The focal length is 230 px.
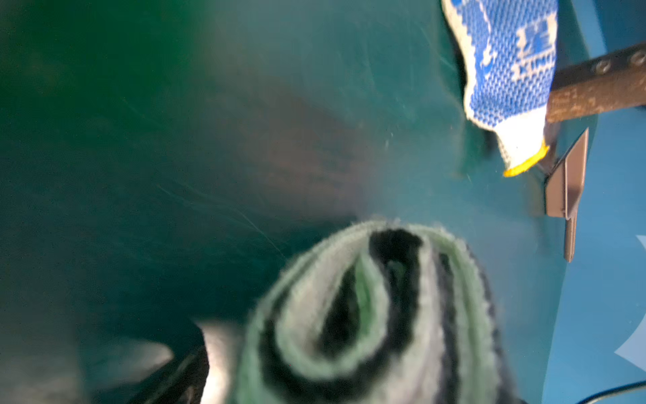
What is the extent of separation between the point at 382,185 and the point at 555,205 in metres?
0.343

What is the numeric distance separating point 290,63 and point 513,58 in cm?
17.5

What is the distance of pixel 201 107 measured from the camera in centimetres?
8.7

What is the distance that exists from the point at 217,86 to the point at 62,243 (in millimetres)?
72

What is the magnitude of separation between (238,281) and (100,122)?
0.072m

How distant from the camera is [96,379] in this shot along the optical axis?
0.260 ft

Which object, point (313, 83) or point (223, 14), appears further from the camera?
point (313, 83)

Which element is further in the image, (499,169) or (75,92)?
(499,169)

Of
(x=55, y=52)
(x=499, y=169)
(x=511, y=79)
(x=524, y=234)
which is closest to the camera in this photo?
(x=55, y=52)

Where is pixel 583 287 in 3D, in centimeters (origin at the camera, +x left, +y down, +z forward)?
(-53.6, 13.4, 45.5)

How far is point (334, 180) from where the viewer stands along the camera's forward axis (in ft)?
0.405

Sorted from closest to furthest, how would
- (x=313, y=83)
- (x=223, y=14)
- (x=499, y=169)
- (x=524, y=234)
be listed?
(x=223, y=14), (x=313, y=83), (x=499, y=169), (x=524, y=234)

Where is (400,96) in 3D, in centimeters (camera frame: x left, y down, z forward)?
(-5.1, -7.0, 14.2)

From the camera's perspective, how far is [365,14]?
0.398 ft

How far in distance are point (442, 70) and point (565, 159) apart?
288 mm

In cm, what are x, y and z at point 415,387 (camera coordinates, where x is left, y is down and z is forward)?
(-2.6, 4.4, 6.2)

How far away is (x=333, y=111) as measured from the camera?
0.387ft

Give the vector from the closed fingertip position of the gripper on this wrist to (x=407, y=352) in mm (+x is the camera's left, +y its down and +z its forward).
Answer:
(-26, -12, -28)

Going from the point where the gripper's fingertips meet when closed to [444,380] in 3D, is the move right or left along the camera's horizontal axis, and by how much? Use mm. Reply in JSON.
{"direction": "right", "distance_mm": 37}

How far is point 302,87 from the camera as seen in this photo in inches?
4.23

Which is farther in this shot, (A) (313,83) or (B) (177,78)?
(A) (313,83)

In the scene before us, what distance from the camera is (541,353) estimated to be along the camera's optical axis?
1.419 feet

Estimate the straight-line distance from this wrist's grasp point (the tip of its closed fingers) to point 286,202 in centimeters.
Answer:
6.0

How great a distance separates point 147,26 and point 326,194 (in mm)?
91

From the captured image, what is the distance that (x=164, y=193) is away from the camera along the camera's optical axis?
0.275 feet

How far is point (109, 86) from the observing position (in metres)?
0.073

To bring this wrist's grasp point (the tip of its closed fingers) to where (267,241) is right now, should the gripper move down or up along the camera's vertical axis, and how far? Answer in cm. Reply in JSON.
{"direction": "up", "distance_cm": 3.9}
